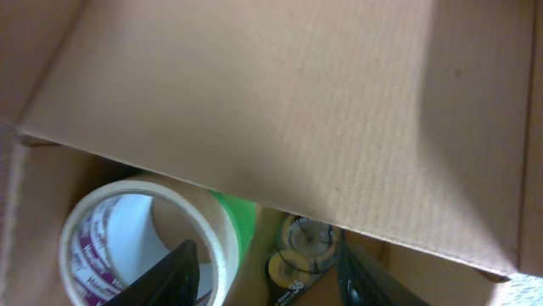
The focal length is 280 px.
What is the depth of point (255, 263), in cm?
20.8
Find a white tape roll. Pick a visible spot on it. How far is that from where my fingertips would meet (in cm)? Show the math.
Where the fingertips would meet: pixel (268, 253), depth ≈ 9.5 cm
White tape roll: pixel (112, 246), depth ≈ 17.5 cm
Ahead = object depth − fingertip depth = 17.5 − 9.5 = 8.0 cm
Right of the fingertips ≈ -10.0 cm
Down from the fingertips ≈ 2.5 cm
Straight-line distance = √(ahead² + right² + down²) = √(8.0² + (-10.0)² + 2.5²) = 13.0 cm
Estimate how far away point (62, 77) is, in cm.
11.6
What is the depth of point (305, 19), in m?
0.115
